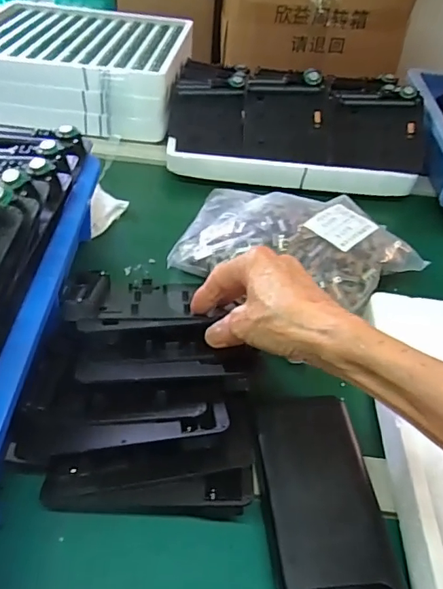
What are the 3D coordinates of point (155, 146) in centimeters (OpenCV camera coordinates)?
(-9.5, -21.3, 68.9)

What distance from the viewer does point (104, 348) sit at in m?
0.365

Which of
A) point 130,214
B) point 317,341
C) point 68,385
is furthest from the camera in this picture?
point 130,214

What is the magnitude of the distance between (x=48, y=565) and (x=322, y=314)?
22.0 cm

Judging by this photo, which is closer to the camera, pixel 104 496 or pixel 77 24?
pixel 104 496

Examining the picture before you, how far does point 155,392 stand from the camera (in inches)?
13.12

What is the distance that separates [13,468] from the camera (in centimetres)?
31.5

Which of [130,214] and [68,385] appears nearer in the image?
[68,385]

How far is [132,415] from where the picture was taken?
0.316 meters

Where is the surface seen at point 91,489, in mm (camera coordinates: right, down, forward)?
(-82, 123, 302)

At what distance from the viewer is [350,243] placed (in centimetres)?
46.3

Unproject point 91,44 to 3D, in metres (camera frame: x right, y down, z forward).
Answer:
(-0.207, -0.399, 0.754)

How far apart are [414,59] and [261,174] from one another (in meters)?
1.672

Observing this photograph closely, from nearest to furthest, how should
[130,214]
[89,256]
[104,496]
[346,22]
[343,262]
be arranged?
[104,496] → [343,262] → [89,256] → [130,214] → [346,22]

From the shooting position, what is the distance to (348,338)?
0.835 feet

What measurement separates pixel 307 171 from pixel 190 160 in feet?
0.494

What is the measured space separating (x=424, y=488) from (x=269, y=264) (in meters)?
0.170

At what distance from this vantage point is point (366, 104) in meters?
0.667

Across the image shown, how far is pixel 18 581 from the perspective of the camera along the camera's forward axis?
0.278m

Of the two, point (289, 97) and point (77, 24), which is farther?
point (77, 24)

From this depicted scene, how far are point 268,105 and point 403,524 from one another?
1.716ft

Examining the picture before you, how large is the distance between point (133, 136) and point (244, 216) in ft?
0.905

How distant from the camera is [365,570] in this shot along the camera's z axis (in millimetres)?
284
